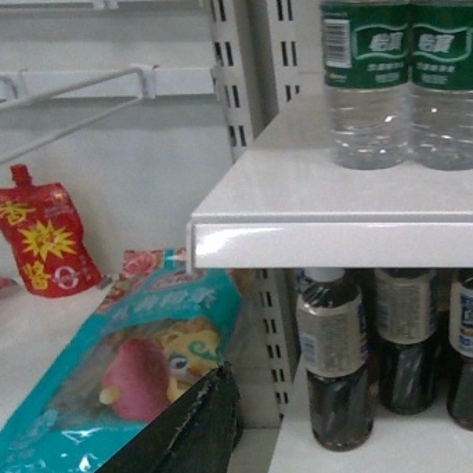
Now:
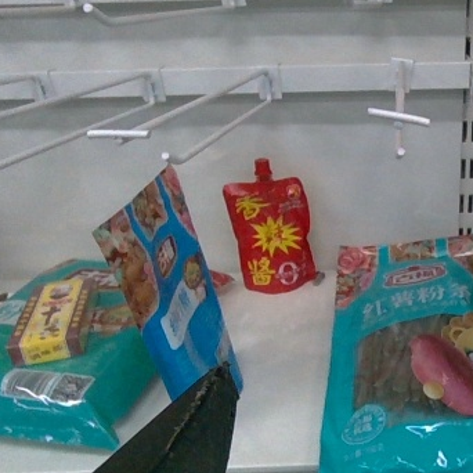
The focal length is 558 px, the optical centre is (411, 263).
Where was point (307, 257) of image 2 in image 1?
[87, 262]
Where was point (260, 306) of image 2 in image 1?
[33, 310]
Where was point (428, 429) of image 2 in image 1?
[83, 434]
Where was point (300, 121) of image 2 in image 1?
[62, 127]
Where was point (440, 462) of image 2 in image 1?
[83, 468]
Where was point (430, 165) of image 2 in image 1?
[204, 169]
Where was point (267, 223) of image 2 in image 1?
[37, 228]
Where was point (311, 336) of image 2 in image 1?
[64, 340]
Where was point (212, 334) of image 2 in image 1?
out of view
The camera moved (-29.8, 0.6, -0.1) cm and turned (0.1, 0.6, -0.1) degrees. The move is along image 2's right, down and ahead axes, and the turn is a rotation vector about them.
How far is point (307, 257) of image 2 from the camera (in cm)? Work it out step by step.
In image 1: (87, 262)
Lens distortion: small
Without the rotation = (87, 262) rotated by (-0.1, -0.6, 0.1) degrees = (79, 262)
Parallax in x = 79 - 307 = -228 px
Pixels from centre = 79 - 411 = -332 px
Depth = (focal length × move right - pixels from centre × move ahead) / parallax = (558 × (-29.8) - (-332) × (-0.1)) / (-228) = (-16628.4 - 33.2) / (-228) = -16661.6 / (-228) = 73.1 cm
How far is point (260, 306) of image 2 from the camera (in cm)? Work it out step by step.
In image 1: (33, 310)
Lens distortion: small
Without the rotation = (33, 310) rotated by (-0.1, -0.6, 0.1) degrees = (24, 311)
Parallax in x = 24 - 260 = -236 px
Pixels from centre = 24 - 411 = -387 px
Depth = (focal length × move right - pixels from centre × move ahead) / parallax = (558 × (-29.8) - (-387) × (-0.1)) / (-236) = (-16628.4 - 38.7) / (-236) = -16667.1 / (-236) = 70.6 cm
